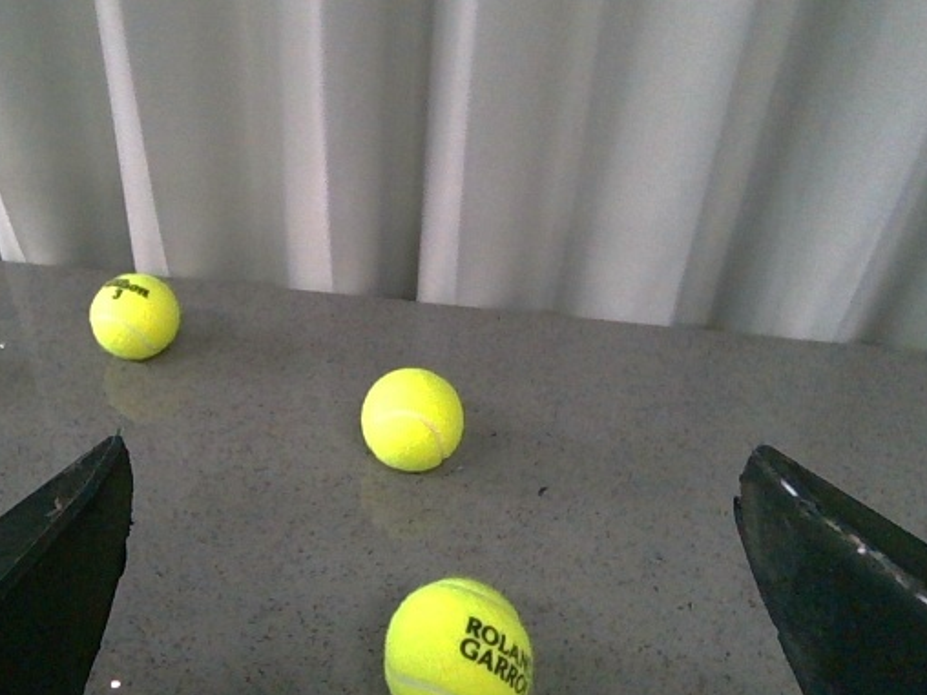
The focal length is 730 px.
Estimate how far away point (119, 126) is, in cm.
62.5
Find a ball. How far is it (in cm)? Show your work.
Position in the image: (458, 653)
Opposite edges: (385, 653), (531, 653)
Span in pixels = 531 - 385 = 146 px
Actual span ≈ 6.3 cm
Distance = focal length * actual span / span in pixels = 730 * 6.3 / 146 = 31.5 cm
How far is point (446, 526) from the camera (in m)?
0.443
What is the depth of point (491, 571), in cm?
41.5
